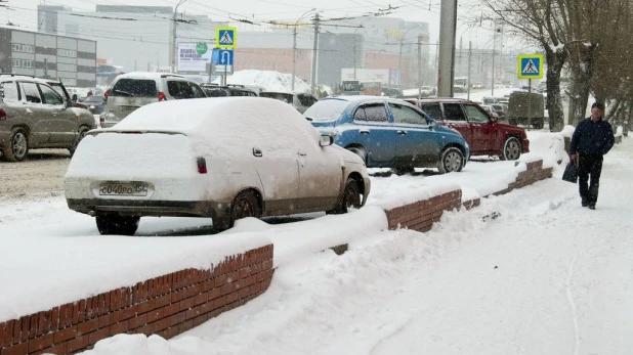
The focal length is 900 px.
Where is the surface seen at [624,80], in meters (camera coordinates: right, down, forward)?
(15.36, -4.86, 45.12)

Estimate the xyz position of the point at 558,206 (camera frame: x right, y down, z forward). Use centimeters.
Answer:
(393, 46, 1465)

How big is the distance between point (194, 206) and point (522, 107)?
2073 inches

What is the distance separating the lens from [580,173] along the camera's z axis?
47.1ft

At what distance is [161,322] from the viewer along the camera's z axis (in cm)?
509

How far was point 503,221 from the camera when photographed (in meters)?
12.7

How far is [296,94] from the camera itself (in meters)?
35.0

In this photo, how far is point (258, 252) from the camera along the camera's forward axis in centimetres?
632

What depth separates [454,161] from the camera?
62.4 ft

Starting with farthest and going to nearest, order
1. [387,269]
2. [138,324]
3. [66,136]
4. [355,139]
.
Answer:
[66,136] > [355,139] > [387,269] > [138,324]

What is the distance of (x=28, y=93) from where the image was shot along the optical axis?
19109mm

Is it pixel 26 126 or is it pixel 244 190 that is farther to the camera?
pixel 26 126

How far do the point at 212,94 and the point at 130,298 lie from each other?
26902 mm

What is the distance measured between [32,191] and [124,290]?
31.3 ft

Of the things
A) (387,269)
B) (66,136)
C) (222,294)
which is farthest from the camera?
(66,136)

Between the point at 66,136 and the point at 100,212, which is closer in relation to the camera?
the point at 100,212

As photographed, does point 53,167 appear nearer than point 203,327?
No

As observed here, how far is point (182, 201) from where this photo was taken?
26.5 feet

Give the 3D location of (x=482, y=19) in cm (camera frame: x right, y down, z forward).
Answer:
(723, -685, 3925)

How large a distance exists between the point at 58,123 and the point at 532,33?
81.8 feet

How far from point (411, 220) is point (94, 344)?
583 centimetres

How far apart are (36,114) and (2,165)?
1606 mm

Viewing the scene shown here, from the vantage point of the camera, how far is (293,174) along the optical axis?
9.56 metres
